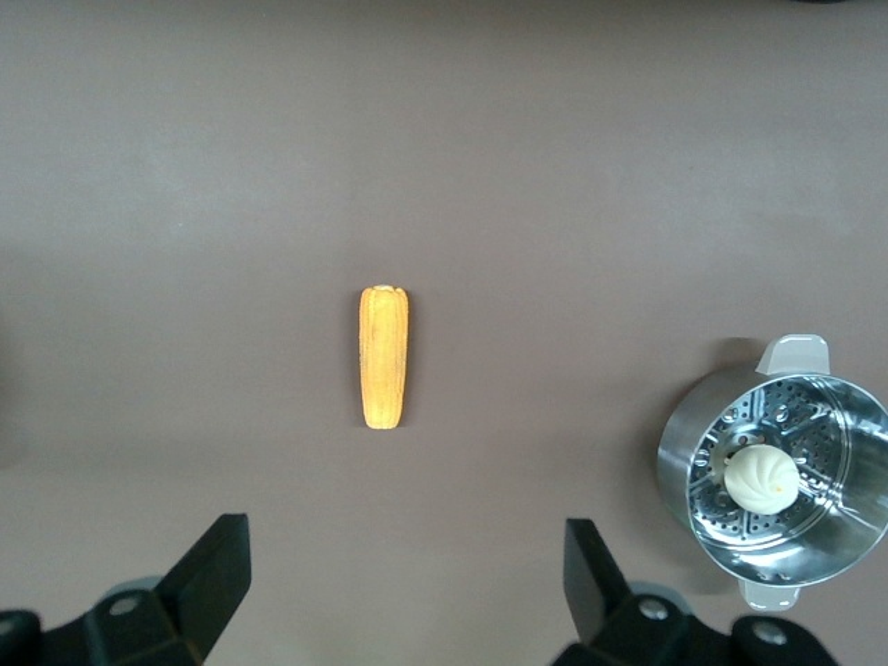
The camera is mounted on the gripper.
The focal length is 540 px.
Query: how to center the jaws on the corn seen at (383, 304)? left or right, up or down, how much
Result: 51 millimetres left; 46 millimetres up
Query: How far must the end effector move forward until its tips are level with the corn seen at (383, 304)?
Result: 398 millimetres
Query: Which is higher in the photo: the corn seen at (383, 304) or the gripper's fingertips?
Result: the corn seen at (383, 304)
